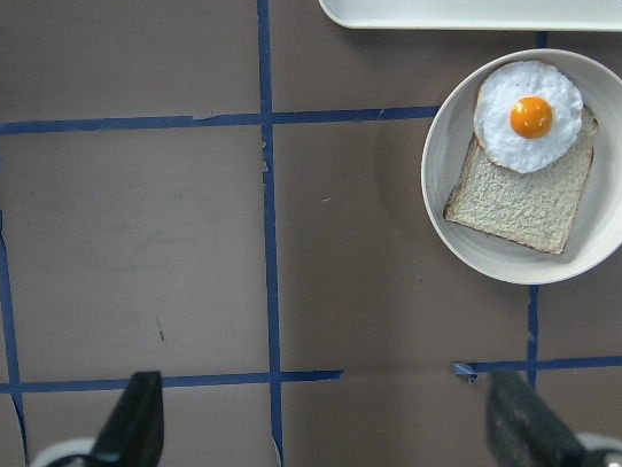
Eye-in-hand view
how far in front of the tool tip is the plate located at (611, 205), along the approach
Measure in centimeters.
31.5 centimeters

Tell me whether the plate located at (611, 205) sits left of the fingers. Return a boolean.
False

